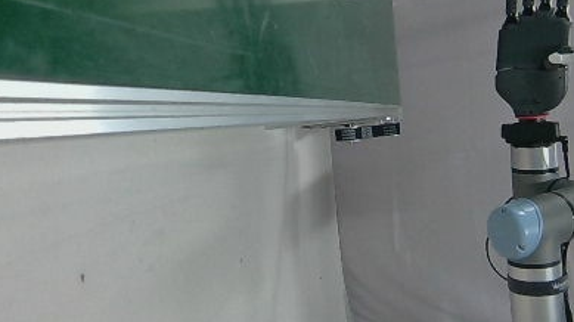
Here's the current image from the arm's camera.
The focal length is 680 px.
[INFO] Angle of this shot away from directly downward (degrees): 74
